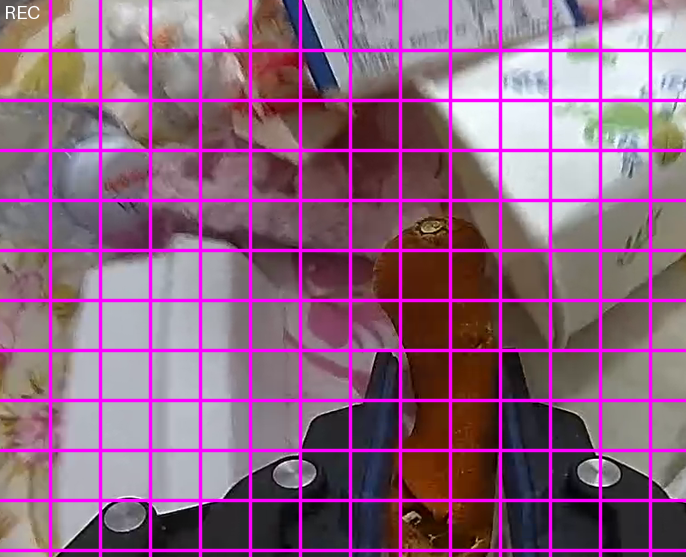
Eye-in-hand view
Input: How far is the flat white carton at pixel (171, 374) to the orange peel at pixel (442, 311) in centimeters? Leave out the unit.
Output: 6.7
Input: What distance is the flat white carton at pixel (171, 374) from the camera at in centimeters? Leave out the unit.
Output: 12.8
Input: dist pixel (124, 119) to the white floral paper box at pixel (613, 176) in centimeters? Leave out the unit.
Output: 20.9
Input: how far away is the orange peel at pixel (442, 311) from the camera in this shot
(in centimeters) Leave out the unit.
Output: 10.7
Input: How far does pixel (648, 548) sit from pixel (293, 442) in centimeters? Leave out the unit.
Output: 10.2
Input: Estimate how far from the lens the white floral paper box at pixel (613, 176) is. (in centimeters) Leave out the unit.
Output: 9.6
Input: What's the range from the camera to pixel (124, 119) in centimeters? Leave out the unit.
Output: 23.1
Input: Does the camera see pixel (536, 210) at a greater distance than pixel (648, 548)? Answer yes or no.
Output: Yes.
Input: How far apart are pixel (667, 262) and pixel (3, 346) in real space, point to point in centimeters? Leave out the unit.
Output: 24.8
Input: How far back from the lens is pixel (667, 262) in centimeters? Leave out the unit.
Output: 11.1
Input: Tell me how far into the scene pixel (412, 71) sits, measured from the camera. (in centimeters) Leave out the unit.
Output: 12.5
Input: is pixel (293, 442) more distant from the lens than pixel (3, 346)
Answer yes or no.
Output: No.
